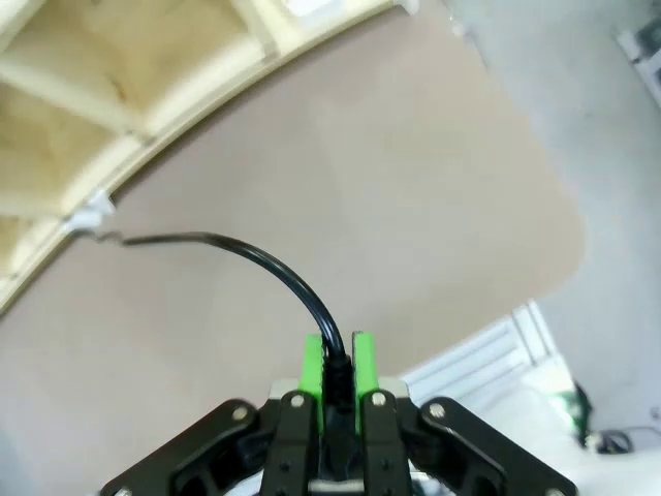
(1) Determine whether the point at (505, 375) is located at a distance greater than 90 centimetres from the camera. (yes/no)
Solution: No.
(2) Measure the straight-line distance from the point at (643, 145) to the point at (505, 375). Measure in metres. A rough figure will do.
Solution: 1.40 metres.
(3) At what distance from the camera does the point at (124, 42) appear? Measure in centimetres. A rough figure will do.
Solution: 43 centimetres.
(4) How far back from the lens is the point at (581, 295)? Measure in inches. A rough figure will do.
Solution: 47 inches.
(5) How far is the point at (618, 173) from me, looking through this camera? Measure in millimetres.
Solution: 1169 millimetres.
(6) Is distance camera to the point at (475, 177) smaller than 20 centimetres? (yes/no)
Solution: No.
